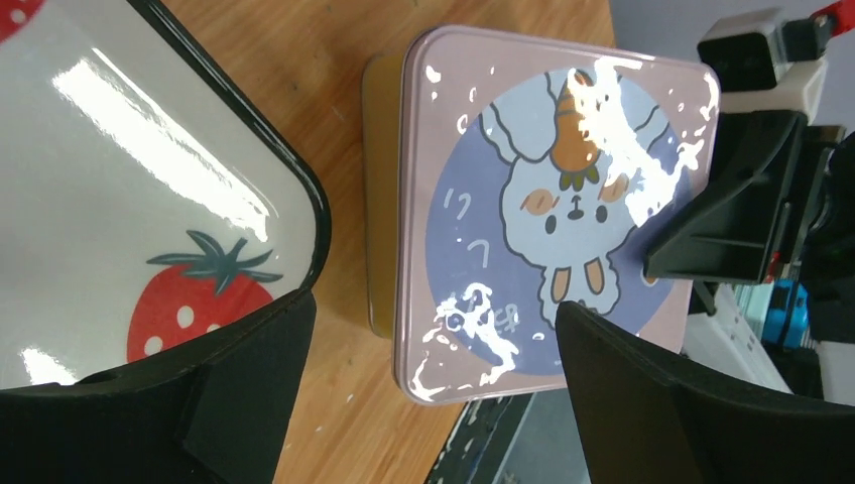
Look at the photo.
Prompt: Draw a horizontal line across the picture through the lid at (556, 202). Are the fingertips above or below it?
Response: below

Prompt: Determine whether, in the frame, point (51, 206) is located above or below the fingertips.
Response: above

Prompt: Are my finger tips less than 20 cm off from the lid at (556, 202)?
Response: yes

